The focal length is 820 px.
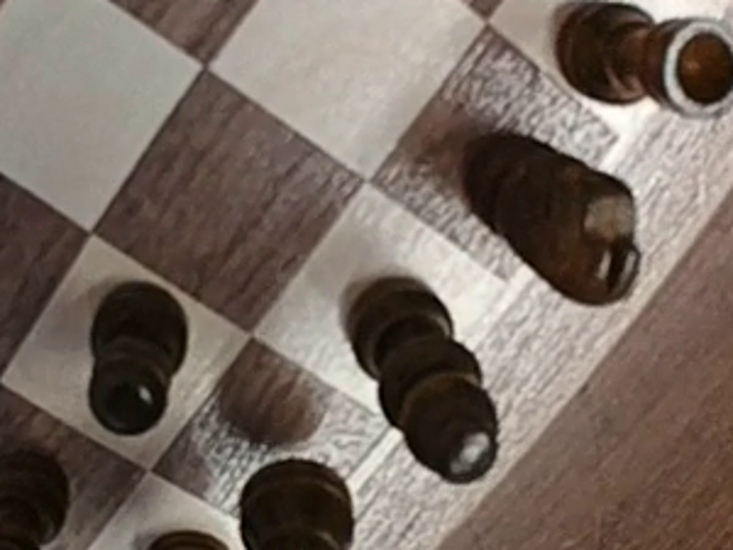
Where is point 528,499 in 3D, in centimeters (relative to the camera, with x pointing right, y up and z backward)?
(3.7, -5.1, -18.0)

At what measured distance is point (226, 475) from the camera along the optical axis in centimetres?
13.7

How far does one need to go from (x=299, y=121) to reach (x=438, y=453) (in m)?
0.053

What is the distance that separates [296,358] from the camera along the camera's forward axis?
13.2 centimetres

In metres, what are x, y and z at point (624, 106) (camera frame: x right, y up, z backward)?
(0.043, 0.027, -0.129)

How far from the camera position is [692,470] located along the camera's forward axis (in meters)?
0.187

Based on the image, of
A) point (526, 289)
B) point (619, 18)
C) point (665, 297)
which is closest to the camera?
point (619, 18)

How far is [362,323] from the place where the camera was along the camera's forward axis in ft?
0.413

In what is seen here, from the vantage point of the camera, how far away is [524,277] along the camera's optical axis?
13.5 cm

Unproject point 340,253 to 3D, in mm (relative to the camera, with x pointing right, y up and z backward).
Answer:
(-4, 3, -128)

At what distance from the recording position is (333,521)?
111mm

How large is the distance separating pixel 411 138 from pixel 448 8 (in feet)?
0.067

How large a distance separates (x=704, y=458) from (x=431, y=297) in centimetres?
10.3

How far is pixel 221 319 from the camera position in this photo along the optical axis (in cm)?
12.8

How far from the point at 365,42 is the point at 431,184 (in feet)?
0.080

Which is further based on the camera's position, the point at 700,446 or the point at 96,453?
the point at 700,446

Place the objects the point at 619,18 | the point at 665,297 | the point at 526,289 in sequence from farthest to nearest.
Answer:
1. the point at 665,297
2. the point at 526,289
3. the point at 619,18

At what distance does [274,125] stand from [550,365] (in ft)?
0.208

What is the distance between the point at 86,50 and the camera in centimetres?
11.1

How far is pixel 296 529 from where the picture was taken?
0.355ft

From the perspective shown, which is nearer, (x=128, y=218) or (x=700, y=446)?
(x=128, y=218)

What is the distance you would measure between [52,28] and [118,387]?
0.172 ft

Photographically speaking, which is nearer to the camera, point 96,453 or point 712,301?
point 96,453
